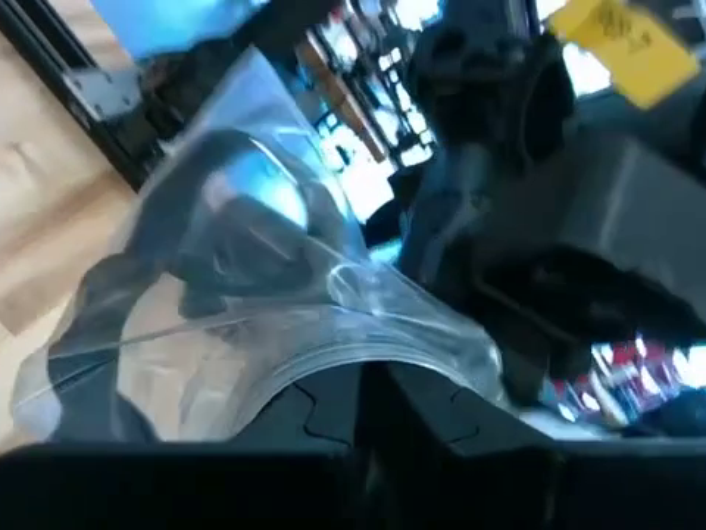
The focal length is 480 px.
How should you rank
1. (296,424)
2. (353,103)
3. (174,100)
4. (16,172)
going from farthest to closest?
(353,103) > (174,100) > (16,172) > (296,424)

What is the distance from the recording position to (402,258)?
182mm

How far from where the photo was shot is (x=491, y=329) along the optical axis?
14.9cm

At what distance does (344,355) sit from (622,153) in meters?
0.08

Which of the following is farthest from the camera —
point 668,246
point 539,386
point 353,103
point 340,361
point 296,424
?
point 353,103

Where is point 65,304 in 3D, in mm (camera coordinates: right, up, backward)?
(-237, -32, -375)

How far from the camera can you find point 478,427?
0.206 feet

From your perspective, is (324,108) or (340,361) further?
(324,108)

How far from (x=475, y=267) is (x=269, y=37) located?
366mm

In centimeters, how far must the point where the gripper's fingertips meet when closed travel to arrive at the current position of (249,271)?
3.8

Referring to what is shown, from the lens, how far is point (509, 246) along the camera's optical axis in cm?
13.6

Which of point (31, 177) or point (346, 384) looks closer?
point (346, 384)

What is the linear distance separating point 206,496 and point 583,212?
0.11 m

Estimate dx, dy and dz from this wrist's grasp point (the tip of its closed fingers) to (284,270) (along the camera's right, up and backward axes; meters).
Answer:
(-0.021, 0.019, -0.012)

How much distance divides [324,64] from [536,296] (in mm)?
1824

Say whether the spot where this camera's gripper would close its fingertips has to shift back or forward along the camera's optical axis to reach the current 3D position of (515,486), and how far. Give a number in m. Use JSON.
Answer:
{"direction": "back", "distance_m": 0.068}

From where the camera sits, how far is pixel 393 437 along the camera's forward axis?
0.08 meters

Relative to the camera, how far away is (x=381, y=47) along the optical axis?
217.3 cm

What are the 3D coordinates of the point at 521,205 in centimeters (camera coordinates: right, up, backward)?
(4.9, 1.7, -14.2)

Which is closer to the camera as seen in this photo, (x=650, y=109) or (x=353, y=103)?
(x=650, y=109)

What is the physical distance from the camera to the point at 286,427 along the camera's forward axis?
0.06 metres

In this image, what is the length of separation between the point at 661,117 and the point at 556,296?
0.252ft

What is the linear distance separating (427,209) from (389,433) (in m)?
0.12

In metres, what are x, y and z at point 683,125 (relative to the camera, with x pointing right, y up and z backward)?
(0.105, 0.045, -0.159)

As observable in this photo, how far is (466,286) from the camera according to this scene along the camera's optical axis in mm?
154

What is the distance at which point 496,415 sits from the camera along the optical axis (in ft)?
0.22

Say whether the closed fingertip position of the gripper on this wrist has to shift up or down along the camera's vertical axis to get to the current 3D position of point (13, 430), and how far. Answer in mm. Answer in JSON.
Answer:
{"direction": "down", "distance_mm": 90}
